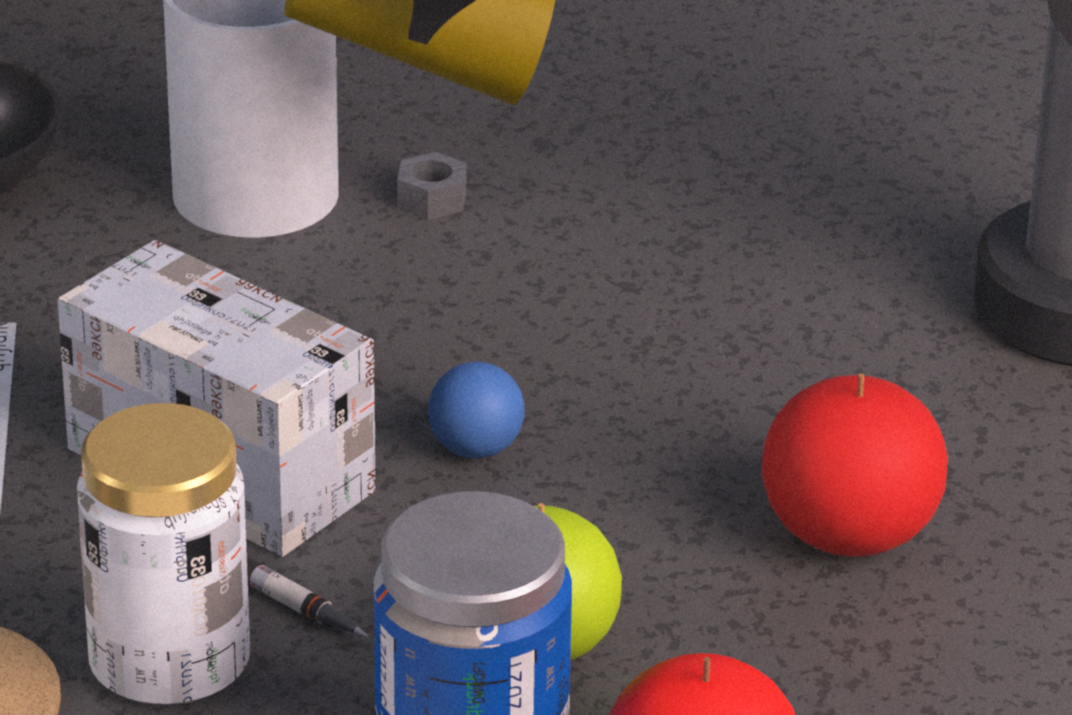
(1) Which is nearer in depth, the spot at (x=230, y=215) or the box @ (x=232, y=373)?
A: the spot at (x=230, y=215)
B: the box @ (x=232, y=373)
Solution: B
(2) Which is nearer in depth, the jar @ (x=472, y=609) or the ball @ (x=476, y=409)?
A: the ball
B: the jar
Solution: B
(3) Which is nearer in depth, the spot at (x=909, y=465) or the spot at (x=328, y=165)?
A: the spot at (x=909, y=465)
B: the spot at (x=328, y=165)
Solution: A
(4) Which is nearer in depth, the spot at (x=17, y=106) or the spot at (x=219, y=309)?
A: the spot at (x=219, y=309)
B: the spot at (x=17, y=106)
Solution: A
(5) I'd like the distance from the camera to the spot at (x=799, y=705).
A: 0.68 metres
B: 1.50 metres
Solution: B
